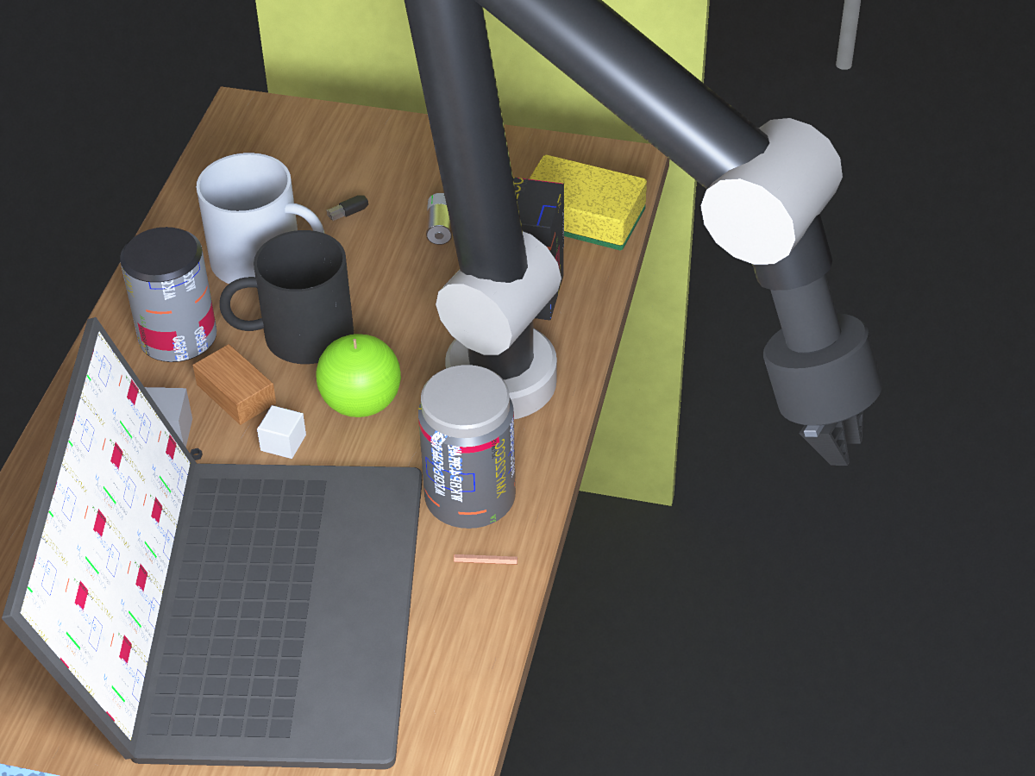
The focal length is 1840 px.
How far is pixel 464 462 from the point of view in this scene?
59.37 inches

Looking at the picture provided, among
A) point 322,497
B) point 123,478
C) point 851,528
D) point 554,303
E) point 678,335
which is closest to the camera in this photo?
point 123,478

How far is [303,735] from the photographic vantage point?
141.9 cm

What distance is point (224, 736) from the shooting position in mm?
1419

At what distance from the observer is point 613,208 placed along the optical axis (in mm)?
1809

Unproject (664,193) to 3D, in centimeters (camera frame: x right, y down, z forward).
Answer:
(17.5, -23.1, 218.5)

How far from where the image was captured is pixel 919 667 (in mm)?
2385

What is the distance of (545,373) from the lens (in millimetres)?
1656

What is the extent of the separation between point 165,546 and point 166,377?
0.232 meters

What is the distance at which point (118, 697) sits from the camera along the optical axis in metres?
1.403

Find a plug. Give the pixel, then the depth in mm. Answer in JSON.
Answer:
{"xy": [348, 207], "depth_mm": 1856}

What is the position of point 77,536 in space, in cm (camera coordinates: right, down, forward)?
(-33.4, 11.3, 139.2)

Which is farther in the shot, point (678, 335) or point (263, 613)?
point (678, 335)

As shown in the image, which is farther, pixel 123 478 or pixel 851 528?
pixel 851 528

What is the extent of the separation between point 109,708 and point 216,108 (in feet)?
2.677

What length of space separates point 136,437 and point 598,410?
0.424 meters

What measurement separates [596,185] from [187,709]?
690 mm

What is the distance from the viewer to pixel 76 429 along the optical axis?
1.425 m

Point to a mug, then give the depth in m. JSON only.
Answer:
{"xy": [301, 311], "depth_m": 1.669}
